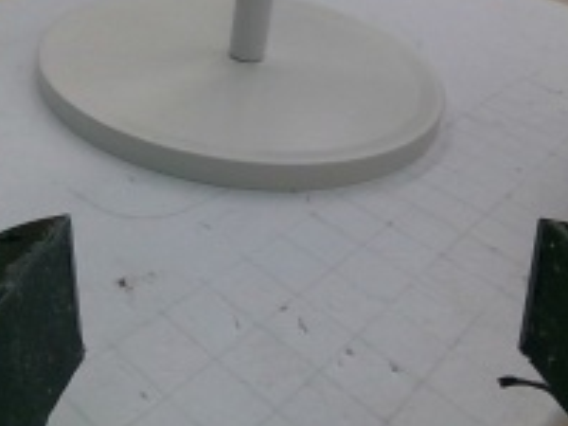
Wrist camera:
Depth estimate for the point at column 225, row 347, please. Answer: 0.185 m
Depth estimate for the point at column 347, row 364, please. Answer: 0.188 m
Depth estimate for the point at column 339, row 89, please. Answer: 0.313 m
Depth estimate for the point at column 194, row 72, please. Answer: 0.303 m
Depth estimate for the point at column 350, row 92, please. Answer: 0.313 m
Depth estimate for the point at column 364, row 205, please. Answer: 0.255 m
Is the point at column 75, row 106 nearer than 0.1 m to the camera or not? Answer: Nope
